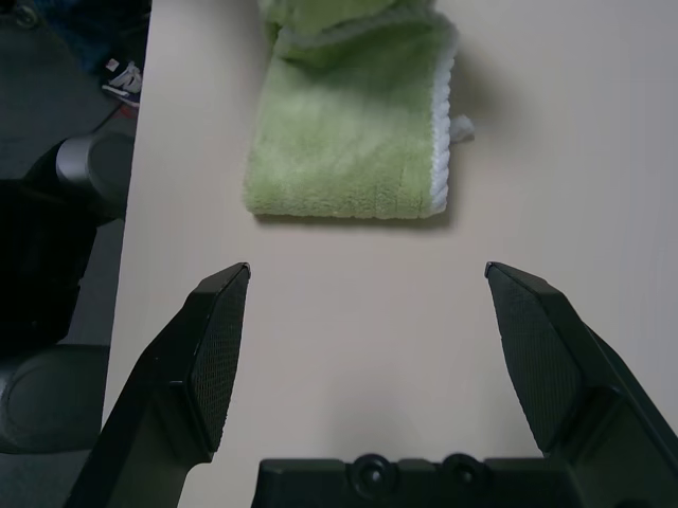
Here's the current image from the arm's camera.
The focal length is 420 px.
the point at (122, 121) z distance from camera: 1332 mm
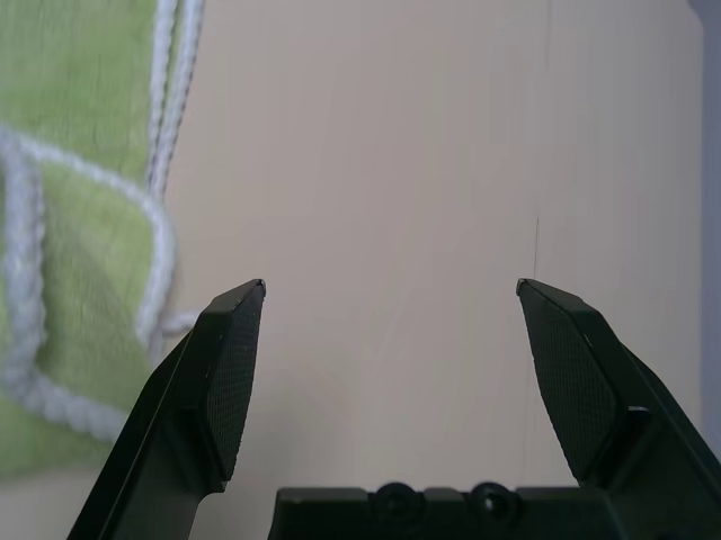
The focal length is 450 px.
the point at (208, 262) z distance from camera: 229 mm
